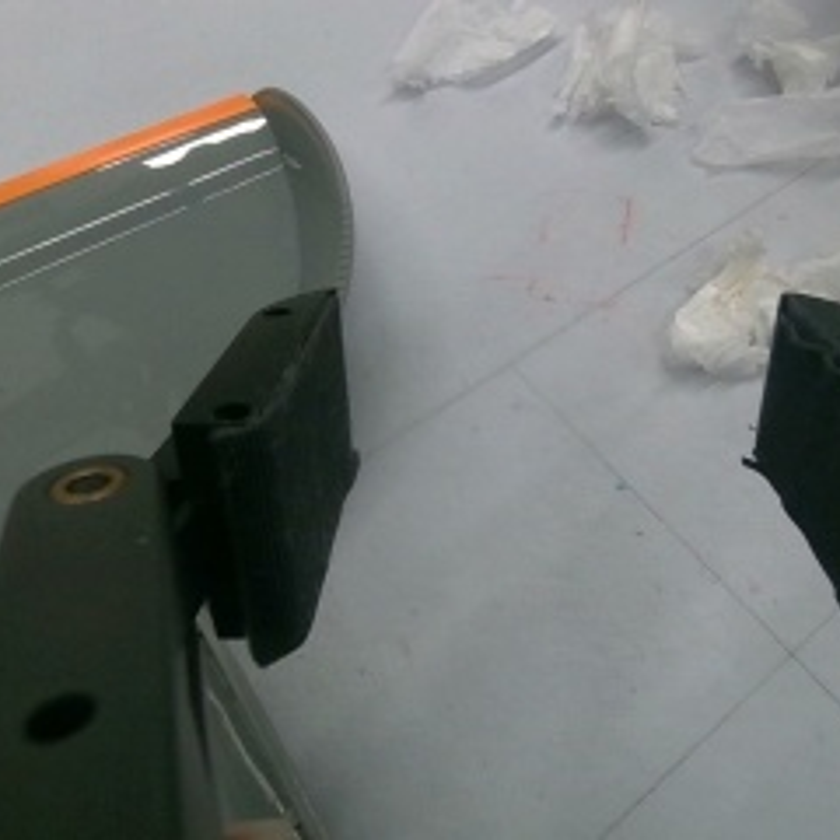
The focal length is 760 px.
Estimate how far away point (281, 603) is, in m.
0.084
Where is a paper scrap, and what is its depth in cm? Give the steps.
Pixel: (470, 36)
Opposite edges: (404, 45), (544, 45)
Size in pixels = 544 - 404 = 140 px
True size ~ 4.8 cm
Depth = focal length * true size / size in pixels = 760 * 4.8 / 140 = 26.1 cm
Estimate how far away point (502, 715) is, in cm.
14.8
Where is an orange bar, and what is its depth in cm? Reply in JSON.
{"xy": [236, 106], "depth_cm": 23.3}
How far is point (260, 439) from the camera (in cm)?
7.7
